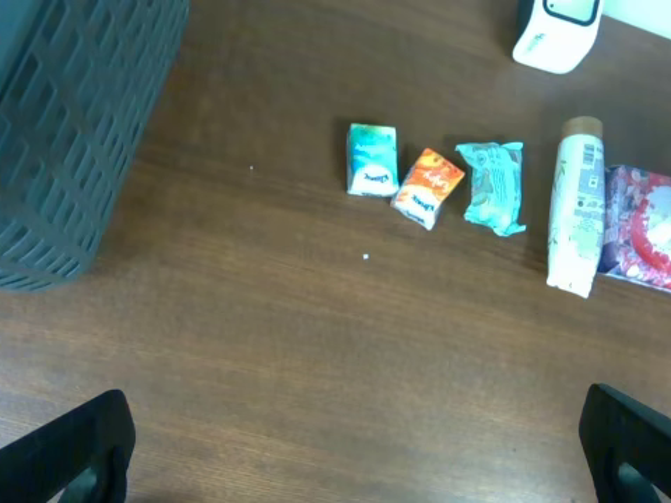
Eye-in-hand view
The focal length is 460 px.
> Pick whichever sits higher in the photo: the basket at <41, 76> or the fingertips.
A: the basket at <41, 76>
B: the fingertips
A
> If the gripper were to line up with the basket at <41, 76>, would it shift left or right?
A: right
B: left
B
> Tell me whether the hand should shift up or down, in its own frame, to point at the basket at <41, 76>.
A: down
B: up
B
